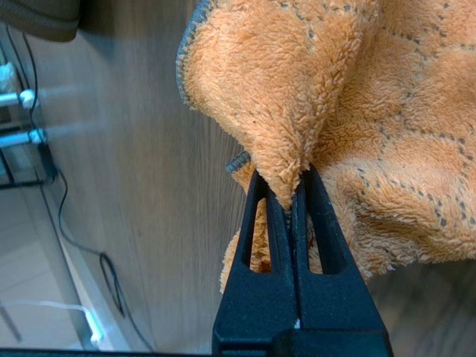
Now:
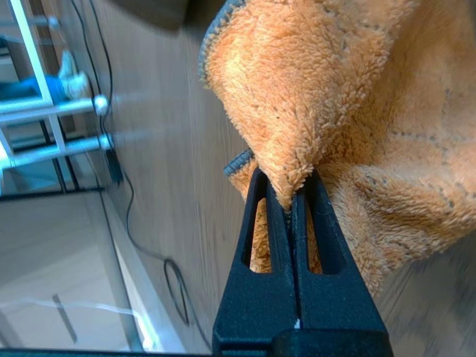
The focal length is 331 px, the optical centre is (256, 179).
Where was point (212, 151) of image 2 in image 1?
[121, 153]
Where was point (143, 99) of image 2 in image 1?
[64, 97]
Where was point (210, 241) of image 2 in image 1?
[130, 237]
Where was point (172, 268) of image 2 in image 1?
[106, 262]
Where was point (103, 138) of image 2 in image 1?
[33, 132]
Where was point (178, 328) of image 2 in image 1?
[118, 320]
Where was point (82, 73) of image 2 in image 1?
[9, 63]
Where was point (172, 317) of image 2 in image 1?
[112, 310]
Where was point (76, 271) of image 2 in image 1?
[17, 269]
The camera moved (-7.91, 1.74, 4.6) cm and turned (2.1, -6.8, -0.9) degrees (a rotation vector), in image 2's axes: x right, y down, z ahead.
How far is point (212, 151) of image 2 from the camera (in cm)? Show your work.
In image 1: (121, 153)
Lens distortion: small
With the camera's turn undone = (121, 153) rotated by (-2.1, 6.8, 0.9) degrees = (165, 164)
Shift in x = 165 - 212 = -47 px
Pixels from centre = 165 - 256 = -91 px
Depth = (focal length * move right - pixels from centre * move ahead) / shift = (331 * (-7.91) - (-91) * 4.6) / (-47) = (-2618.21 - (-418.6)) / (-47) = -2199.61 / (-47) = 46.8 cm
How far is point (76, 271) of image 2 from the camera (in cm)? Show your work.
In image 1: (17, 269)
Lens distortion: small
With the camera's turn undone = (17, 269) rotated by (-2.1, 6.8, 0.9) degrees = (69, 272)
Shift in x = 69 - 76 = -7 px, too small to triangulate
Estimated depth: about 218.6 cm
